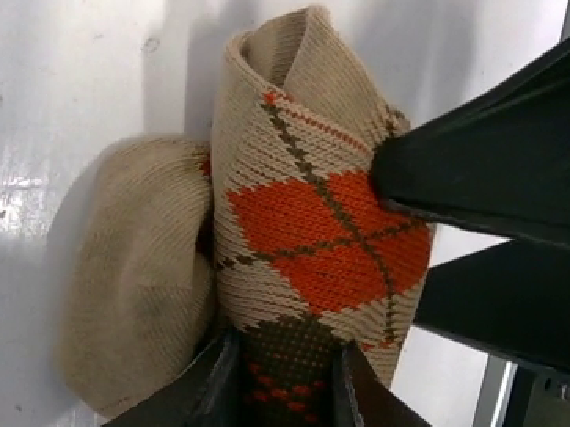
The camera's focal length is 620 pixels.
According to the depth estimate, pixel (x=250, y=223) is five inches from the camera.
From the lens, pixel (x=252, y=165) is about five inches away.
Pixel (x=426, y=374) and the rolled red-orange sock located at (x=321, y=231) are five inches apart.
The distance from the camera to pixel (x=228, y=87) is five inches.
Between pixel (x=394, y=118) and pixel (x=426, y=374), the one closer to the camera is pixel (x=394, y=118).
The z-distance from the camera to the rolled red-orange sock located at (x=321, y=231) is five inches.
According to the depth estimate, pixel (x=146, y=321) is five inches from the camera.
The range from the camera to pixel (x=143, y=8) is six inches.
